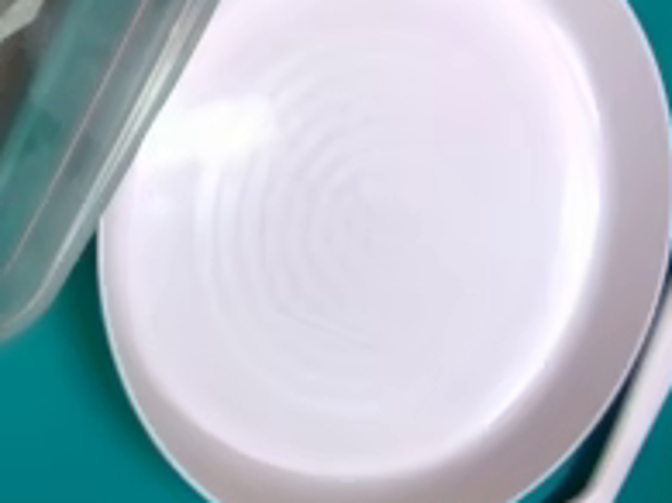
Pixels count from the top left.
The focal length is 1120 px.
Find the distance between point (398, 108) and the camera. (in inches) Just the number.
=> 13.3
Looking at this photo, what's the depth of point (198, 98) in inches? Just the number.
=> 11.8
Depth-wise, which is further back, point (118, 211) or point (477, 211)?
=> point (477, 211)
